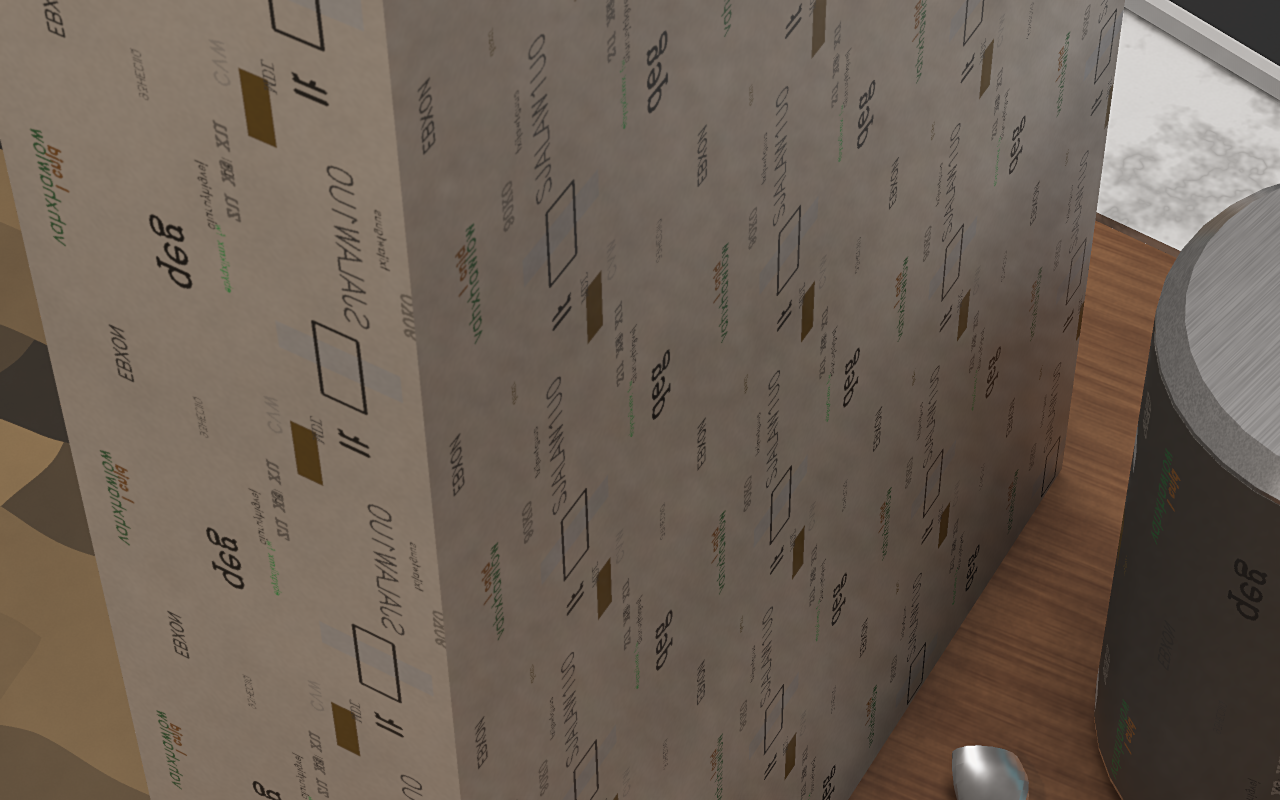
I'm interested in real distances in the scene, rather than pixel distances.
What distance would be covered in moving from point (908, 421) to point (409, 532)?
16.5 centimetres

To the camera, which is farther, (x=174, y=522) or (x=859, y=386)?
(x=859, y=386)

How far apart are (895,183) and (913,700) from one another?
0.155 m

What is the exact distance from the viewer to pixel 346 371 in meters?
0.353

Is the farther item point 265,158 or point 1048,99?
point 1048,99

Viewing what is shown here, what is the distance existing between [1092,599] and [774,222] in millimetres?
203

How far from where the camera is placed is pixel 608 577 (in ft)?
1.389

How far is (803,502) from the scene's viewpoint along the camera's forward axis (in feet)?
1.596

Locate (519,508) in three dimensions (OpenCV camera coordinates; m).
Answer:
(-0.014, 0.013, 0.386)

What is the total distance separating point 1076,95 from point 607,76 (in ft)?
0.618

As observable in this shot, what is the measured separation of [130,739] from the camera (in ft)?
4.657

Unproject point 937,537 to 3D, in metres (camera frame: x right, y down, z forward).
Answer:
(0.050, 0.023, 0.564)

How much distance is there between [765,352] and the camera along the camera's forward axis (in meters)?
0.444

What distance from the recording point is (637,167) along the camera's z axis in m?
0.377

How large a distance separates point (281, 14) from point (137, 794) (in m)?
1.119

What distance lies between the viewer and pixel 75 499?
1.503m

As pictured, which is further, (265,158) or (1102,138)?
(1102,138)

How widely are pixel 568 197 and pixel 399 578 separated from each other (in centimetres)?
4.9

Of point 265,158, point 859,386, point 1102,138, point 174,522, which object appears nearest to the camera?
point 265,158

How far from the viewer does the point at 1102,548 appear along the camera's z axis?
0.617 m

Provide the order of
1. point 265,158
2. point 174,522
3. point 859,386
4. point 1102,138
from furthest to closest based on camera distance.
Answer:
1. point 1102,138
2. point 859,386
3. point 174,522
4. point 265,158

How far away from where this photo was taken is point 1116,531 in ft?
2.031

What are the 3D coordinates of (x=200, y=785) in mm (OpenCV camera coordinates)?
(-58, 51, 444)
